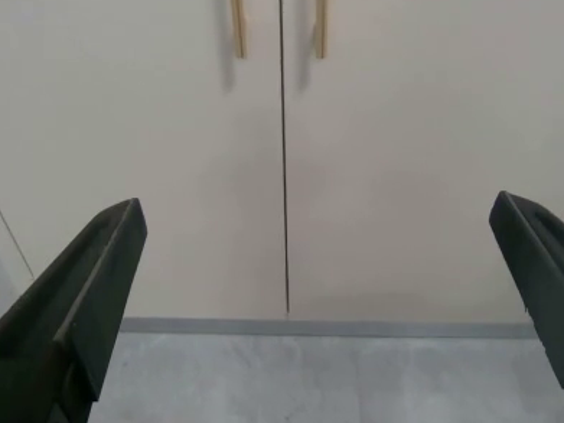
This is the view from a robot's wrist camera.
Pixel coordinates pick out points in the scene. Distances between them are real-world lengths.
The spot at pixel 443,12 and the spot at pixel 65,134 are 0.44 m apart.
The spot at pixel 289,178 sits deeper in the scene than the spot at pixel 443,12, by 0.13 m.
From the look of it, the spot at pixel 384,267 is 0.68 m from the camera.
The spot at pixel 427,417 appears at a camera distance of 0.73 m.
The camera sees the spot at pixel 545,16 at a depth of 0.46 m.
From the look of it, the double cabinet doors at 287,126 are 0.55 m from the camera.
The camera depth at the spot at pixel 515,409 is 0.74 m.
